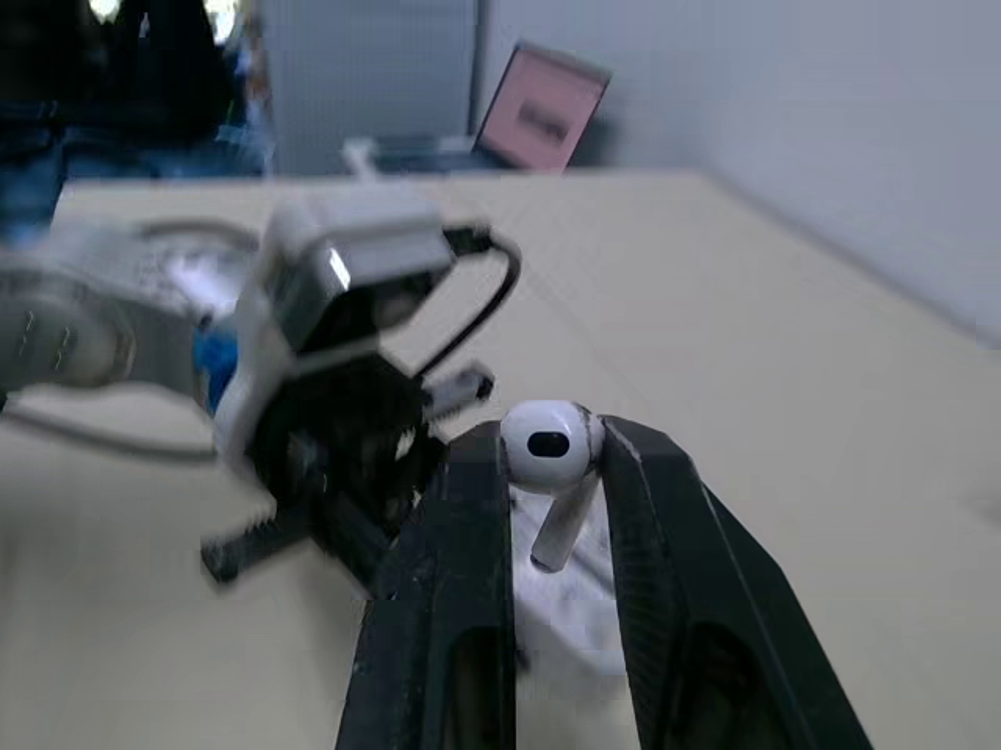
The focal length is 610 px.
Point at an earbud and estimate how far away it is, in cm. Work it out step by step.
Position in the image: (554, 438)
Edge pixels: (552, 400), (552, 492)
Span in pixels = 492 - 400 = 92 px
True span ≈ 1.5 cm
Depth = focal length × true span / span in pixels = 610 × 1.5 / 92 = 9.9 cm
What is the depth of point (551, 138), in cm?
106.2
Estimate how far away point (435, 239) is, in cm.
17.0
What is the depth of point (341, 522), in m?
0.18
